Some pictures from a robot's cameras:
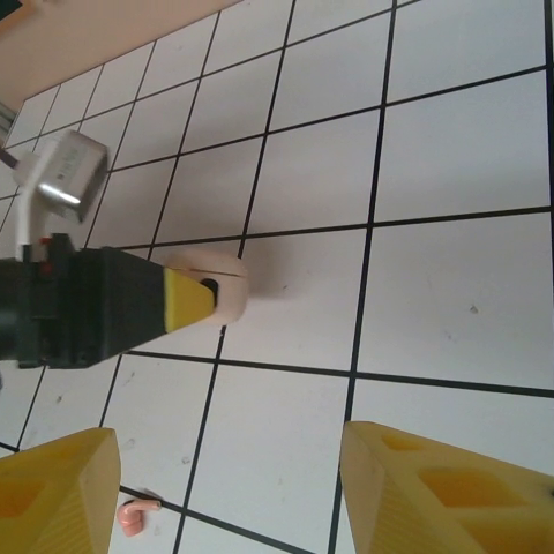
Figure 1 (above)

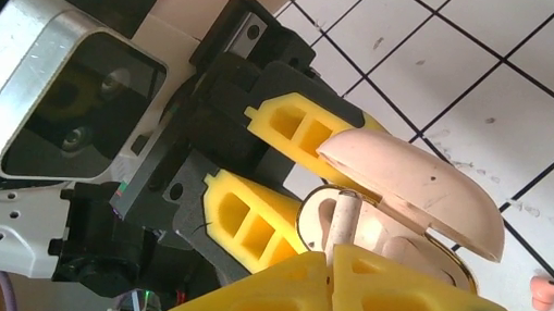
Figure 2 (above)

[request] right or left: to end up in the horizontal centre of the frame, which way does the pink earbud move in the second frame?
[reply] Left.
